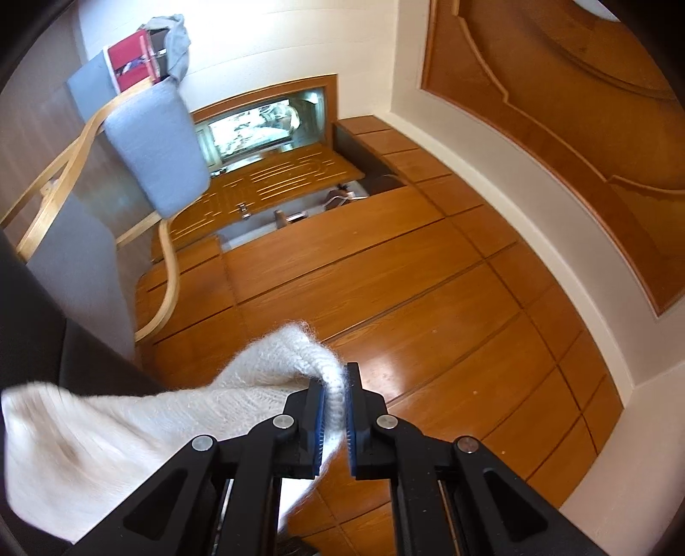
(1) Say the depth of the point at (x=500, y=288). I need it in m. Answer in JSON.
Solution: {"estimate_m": 1.26}
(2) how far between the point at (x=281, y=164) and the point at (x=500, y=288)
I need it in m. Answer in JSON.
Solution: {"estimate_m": 2.20}
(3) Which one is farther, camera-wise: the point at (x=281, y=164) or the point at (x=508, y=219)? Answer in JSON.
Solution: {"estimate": "point at (x=281, y=164)"}
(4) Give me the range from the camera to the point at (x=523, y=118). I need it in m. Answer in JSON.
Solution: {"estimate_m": 1.24}
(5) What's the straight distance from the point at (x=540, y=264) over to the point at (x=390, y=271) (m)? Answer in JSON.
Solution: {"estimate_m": 1.06}
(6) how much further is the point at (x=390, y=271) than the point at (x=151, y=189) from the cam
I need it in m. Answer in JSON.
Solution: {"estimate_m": 0.73}
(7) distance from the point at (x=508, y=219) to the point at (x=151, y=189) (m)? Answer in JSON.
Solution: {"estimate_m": 2.05}
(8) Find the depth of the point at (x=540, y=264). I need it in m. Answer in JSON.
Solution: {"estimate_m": 1.35}
